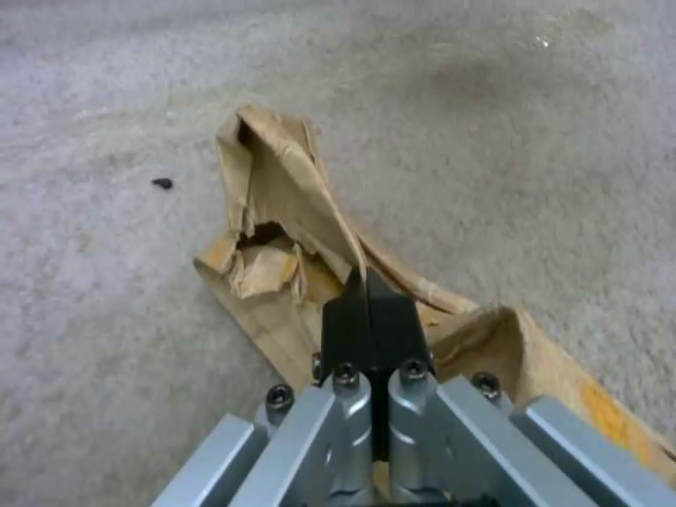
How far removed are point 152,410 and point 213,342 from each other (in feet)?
0.096

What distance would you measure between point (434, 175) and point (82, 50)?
27.2 cm

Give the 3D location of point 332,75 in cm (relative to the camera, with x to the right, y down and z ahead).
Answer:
(-0.4, -9.9, 26.4)

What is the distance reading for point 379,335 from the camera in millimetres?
101

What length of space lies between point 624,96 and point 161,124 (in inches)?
13.64

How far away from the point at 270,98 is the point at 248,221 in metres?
0.125

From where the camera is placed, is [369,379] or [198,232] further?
[198,232]

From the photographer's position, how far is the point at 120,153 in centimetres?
20.6

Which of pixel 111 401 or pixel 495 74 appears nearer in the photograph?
pixel 111 401

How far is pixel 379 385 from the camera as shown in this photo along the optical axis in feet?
0.307

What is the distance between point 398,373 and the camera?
0.294ft

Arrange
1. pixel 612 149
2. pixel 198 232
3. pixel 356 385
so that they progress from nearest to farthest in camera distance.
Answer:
pixel 356 385
pixel 198 232
pixel 612 149

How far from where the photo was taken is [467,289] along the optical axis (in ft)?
0.554

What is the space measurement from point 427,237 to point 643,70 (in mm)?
271

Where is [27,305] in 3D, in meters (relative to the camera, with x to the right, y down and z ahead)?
(-0.137, 0.018, 0.152)

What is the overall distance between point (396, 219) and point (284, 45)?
0.166 metres

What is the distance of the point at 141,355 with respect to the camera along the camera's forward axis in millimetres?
143

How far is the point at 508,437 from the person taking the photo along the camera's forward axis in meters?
0.065

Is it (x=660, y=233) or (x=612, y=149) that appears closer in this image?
(x=660, y=233)

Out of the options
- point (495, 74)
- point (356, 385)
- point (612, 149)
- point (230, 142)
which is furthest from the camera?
point (495, 74)

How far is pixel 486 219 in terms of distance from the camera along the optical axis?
0.636 ft

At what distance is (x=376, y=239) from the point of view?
7.19 inches

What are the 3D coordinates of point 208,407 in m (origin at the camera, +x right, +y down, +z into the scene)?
(-0.050, 0.046, 0.134)
